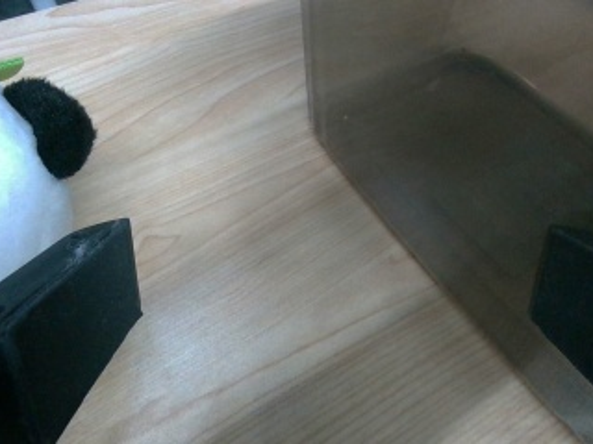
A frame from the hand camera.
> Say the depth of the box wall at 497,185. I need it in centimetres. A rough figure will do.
9 centimetres
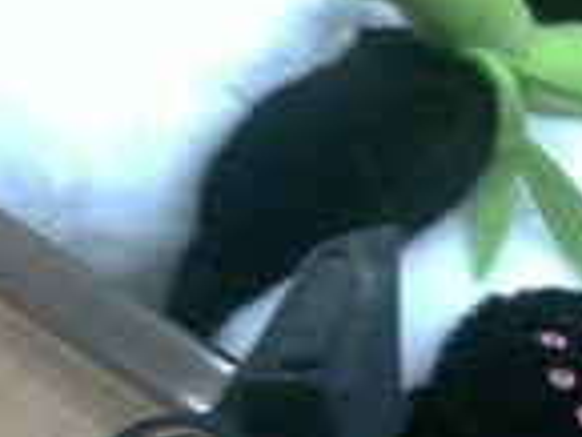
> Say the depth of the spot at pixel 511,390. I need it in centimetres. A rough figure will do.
11 centimetres
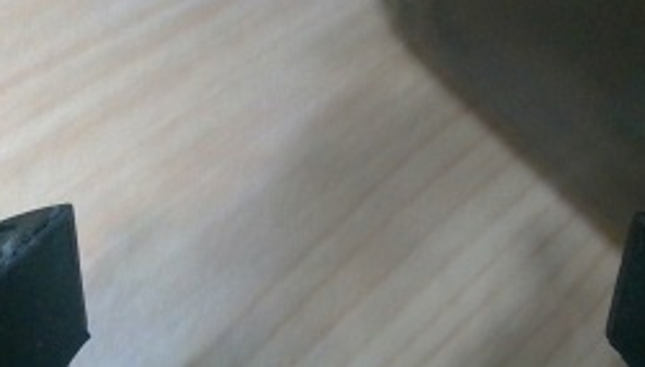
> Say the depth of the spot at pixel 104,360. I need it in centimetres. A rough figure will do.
12 centimetres
